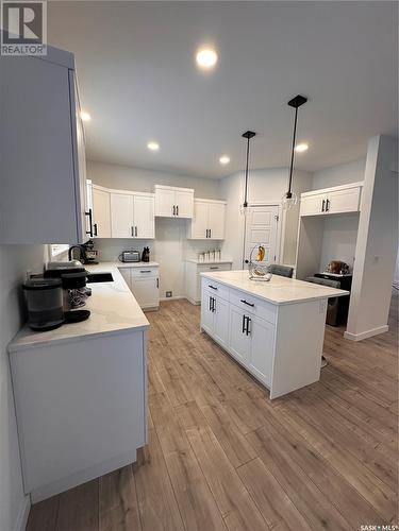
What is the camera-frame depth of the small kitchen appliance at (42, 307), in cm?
120.6
